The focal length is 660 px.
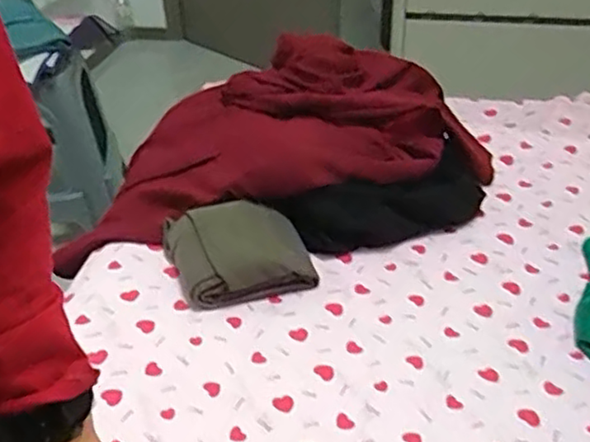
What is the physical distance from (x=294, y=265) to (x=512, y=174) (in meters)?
0.42

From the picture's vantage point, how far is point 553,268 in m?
0.85

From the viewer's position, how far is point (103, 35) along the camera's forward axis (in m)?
1.62

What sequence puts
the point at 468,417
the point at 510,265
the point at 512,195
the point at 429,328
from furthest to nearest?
the point at 512,195 → the point at 510,265 → the point at 429,328 → the point at 468,417

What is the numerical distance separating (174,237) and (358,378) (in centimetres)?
29.6

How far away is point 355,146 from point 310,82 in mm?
114

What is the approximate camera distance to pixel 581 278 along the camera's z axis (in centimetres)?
83.1

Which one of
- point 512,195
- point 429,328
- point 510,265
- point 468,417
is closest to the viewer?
point 468,417

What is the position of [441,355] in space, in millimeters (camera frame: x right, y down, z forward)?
(160, 147, 726)

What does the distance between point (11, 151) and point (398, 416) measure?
47.7 cm

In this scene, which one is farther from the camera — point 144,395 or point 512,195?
point 512,195

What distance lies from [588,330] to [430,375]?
0.20 m

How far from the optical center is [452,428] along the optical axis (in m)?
0.66

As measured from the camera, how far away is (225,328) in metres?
0.76

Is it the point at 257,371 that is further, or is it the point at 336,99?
the point at 336,99

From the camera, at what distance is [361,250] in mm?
868

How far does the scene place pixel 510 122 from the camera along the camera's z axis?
1.10 meters

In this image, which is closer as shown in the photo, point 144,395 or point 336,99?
point 144,395

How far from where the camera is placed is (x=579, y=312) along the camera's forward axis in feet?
2.57

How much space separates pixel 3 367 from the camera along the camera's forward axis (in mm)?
368

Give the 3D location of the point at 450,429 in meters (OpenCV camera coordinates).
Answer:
(0.153, 0.205, 0.654)

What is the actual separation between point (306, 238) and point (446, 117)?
11.21 inches

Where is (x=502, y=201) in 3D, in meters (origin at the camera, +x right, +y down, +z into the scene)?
(0.296, -0.028, 0.951)
